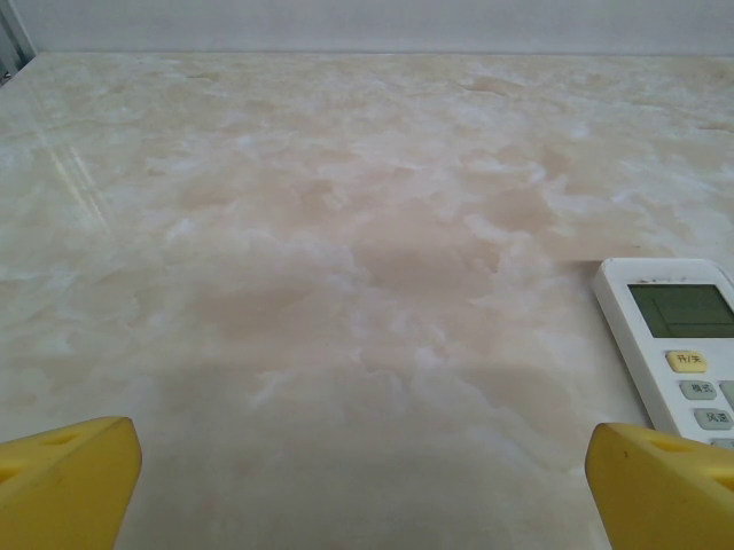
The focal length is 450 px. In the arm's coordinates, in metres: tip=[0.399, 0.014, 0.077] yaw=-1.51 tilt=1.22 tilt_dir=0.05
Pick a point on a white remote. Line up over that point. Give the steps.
White remote: pixel (669, 308)
Spot straight below the gripper: (354, 529)
Error right in the image ~ 0.124 m
Error up in the image ~ 0.077 m
Image right, in the arm's axes = (cos(yaw), sin(yaw)) = (cos(-1.51), sin(-1.51)) = (0.061, -0.998)
Image up, in the arm's axes = (-sin(yaw), cos(yaw)) = (0.998, 0.061)
Move = error right * image right + error up * image up = 0.124 * (0.061, -0.998) + 0.077 * (0.998, 0.061) = (0.084, -0.119) m
Target = tip + move = (0.399, 0.014) + (0.084, -0.119) = (0.483, -0.105) m
Distance to move = sqrt(0.084**2 + (-0.119)**2) = 0.146 m
Lined up already (within 0.02 m)? 0.146 >= 0.02, so no
